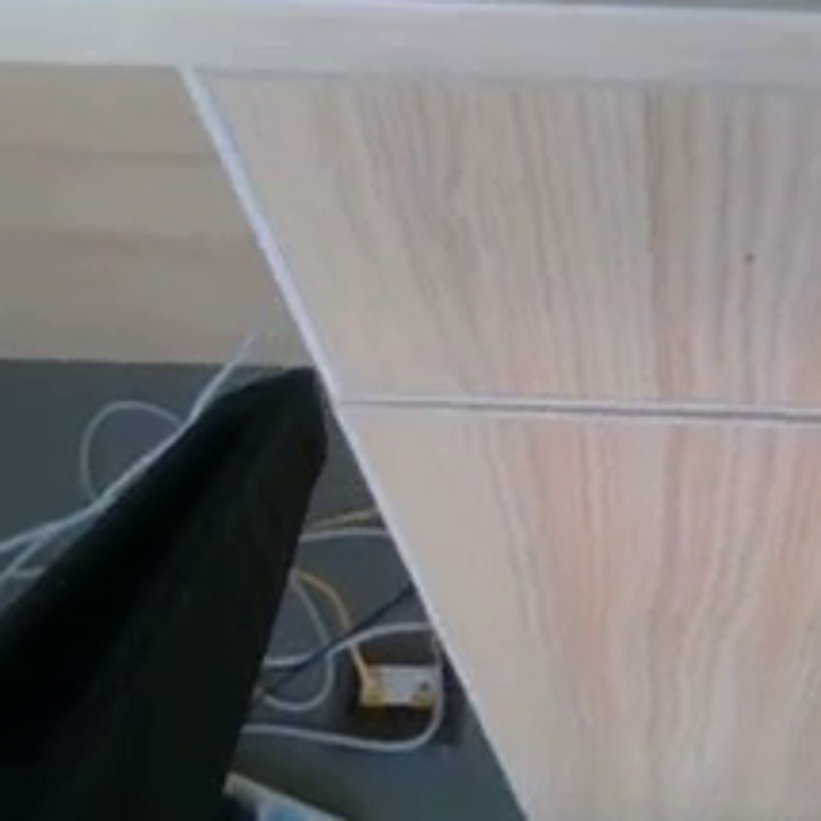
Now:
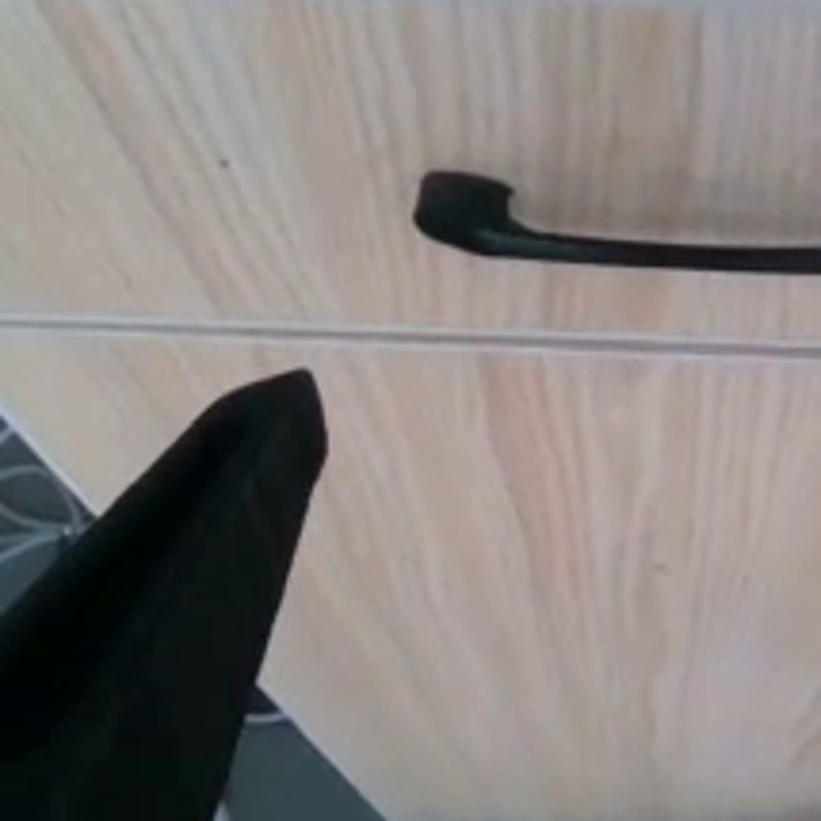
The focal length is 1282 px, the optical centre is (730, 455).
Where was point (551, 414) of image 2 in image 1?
out of view
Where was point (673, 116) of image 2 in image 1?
out of view
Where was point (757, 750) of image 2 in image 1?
out of view
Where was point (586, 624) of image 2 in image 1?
out of view
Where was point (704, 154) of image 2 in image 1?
out of view
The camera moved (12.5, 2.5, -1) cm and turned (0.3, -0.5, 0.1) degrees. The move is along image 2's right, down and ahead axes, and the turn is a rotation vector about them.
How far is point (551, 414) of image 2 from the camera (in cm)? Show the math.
In image 1: out of view, so can't triangulate
Depth ≈ 39.8 cm
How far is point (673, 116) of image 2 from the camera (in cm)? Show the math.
In image 1: out of view, so can't triangulate
Depth ≈ 28.1 cm
